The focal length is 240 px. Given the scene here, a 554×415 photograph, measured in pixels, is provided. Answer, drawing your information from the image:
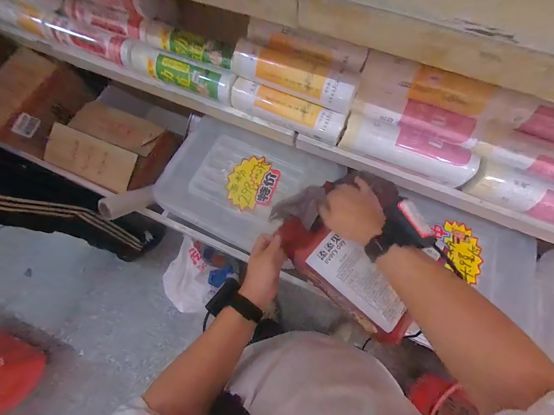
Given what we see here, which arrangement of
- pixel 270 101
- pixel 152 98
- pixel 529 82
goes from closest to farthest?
pixel 529 82 → pixel 270 101 → pixel 152 98

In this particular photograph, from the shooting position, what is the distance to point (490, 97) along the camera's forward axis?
0.404 meters

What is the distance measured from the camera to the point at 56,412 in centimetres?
117.4

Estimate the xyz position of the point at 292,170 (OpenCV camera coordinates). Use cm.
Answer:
(4.0, -9.2, 61.2)

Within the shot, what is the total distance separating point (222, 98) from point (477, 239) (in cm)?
64.5

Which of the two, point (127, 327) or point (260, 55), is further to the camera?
point (127, 327)

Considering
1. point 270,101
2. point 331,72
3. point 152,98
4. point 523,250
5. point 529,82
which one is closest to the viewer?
point 529,82

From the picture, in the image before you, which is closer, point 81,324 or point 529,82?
point 529,82

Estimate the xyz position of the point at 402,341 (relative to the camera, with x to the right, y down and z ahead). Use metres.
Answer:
(0.199, 0.212, 0.387)

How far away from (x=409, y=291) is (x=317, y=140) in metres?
0.321

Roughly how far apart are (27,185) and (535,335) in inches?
63.84

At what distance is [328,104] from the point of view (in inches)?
17.42

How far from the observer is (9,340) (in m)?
1.142

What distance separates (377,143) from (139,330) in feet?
4.893

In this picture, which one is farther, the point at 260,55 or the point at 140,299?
the point at 140,299

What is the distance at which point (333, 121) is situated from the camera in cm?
45.8

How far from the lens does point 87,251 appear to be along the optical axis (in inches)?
51.11

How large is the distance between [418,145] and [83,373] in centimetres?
173.0

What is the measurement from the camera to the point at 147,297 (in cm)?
140.1

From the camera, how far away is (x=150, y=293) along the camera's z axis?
1.422 metres

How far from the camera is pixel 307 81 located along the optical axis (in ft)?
1.408

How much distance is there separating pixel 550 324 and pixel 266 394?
1.883ft

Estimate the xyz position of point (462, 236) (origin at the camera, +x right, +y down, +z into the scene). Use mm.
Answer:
(415, 66, 547)
